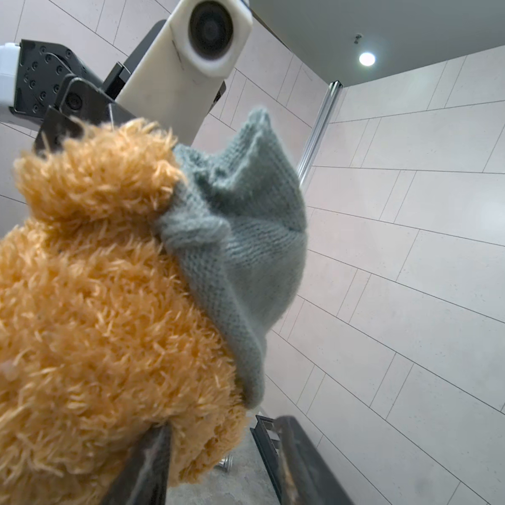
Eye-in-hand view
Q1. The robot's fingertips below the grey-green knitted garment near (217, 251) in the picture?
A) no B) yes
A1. B) yes

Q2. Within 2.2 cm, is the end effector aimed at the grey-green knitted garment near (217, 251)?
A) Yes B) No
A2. B) No

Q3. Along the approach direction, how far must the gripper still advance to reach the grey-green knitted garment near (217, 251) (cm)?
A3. 1.4 cm.

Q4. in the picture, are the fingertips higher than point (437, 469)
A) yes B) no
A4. A) yes

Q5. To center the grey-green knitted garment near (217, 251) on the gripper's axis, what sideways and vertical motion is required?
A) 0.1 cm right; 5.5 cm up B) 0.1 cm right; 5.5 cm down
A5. A) 0.1 cm right; 5.5 cm up

